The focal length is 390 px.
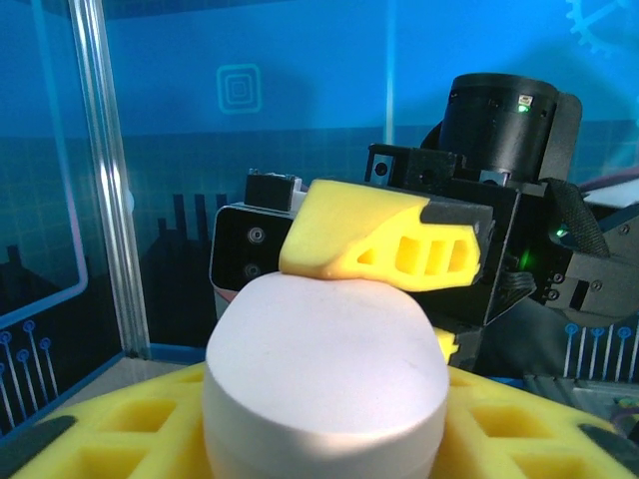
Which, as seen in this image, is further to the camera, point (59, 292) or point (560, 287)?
point (59, 292)

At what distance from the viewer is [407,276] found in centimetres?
10.1

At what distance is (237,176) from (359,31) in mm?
301

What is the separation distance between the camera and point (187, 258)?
733 mm

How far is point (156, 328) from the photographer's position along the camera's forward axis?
79.3 cm

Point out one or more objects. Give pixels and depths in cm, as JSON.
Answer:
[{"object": "pink case", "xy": [324, 370], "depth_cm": 5.6}]

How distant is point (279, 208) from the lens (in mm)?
192

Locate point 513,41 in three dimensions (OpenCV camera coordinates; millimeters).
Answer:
(272, -276, 538)

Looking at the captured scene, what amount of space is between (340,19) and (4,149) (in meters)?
0.517

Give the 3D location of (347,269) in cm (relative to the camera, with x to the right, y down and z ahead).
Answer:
(0.6, 0.7, 8.8)

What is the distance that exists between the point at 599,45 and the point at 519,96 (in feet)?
1.529

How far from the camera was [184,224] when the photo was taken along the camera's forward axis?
717 mm

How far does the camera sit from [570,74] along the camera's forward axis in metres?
0.533

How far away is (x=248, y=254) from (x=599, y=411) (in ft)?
1.993

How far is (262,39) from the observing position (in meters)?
0.610

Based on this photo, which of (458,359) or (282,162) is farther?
(282,162)

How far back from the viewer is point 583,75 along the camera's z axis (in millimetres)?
530
